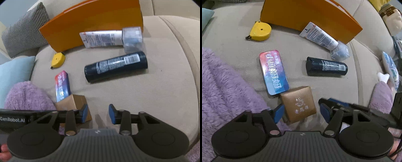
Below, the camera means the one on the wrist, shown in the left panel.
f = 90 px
**Question:** Quick sanity check: the dark spray can at (x=116, y=66) more than 0.08 m out from the camera?
A: Yes
B: No
**Answer:** A

**Question:** Depth to the point at (x=64, y=137), please.
A: 0.053 m
B: 0.025 m
**Answer:** A

**Question:** How far does the camera sit from the brown cardboard box at (x=72, y=102)?
A: 0.315 m
B: 0.173 m
C: 1.049 m
D: 0.575 m
**Answer:** B

**Question:** Which of the orange box at (x=93, y=22) and the point at (x=35, y=80) is at the front, depth-wise?
A: the point at (x=35, y=80)
B: the orange box at (x=93, y=22)
**Answer:** B

**Question:** Depth estimate for the point at (x=87, y=75), please.
A: 0.114 m
B: 0.212 m
C: 0.061 m
**Answer:** B

**Question:** How far is the brown cardboard box at (x=72, y=102) from the point at (x=64, y=137)?
A: 0.124 m
B: 0.088 m
**Answer:** A

**Question:** depth of the point at (x=123, y=51)
A: 0.119 m
B: 0.239 m
**Answer:** B

**Question:** Which is more close to camera, the point at (x=61, y=155) or the point at (x=101, y=7)?
A: the point at (x=61, y=155)
B: the point at (x=101, y=7)
**Answer:** A

